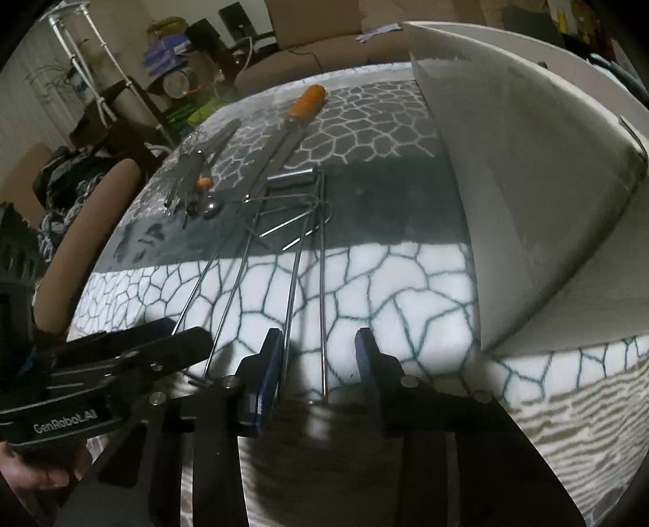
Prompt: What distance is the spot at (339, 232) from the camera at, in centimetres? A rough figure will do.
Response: 17 centimetres

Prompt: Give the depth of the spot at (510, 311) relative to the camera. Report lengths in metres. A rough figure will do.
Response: 0.07 metres

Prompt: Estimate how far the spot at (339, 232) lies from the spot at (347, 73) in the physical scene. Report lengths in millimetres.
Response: 416 millimetres

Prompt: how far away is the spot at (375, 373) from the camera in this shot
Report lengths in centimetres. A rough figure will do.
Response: 8 centimetres

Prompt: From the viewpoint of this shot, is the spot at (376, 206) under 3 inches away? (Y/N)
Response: N

